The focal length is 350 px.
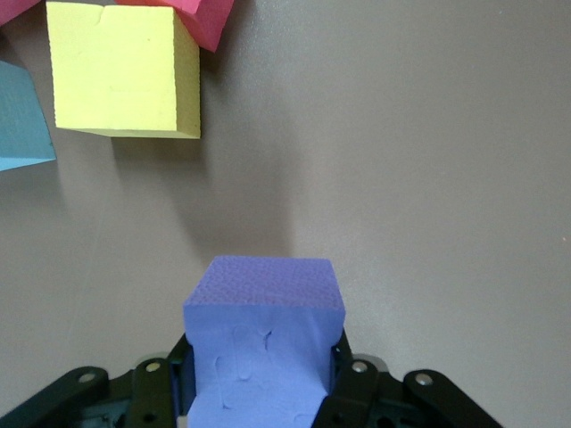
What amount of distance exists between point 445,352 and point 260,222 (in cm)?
17.9

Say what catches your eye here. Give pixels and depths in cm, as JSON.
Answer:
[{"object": "teal-blue cube", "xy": [20, 121], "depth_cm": 21.1}]

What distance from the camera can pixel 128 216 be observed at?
0.246m

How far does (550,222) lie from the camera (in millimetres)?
257

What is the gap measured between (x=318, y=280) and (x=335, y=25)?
17.8 centimetres

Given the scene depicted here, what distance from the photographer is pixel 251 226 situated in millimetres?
250

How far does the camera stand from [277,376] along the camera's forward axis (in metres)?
0.129

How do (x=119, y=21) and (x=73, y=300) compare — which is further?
(x=73, y=300)

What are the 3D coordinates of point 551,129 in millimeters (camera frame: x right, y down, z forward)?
(189, -63, 246)

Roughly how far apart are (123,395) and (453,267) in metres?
0.234

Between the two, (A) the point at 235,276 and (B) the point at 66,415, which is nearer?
(B) the point at 66,415

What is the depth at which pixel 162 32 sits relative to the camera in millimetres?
172

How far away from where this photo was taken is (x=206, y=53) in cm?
23.1

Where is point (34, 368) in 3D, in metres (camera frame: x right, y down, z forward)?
(-0.193, 0.115, 0.261)

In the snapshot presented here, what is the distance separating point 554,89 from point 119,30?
28.1cm

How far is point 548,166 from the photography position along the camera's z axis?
0.250 m

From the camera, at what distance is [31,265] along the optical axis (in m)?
0.249

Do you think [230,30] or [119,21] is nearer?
[119,21]
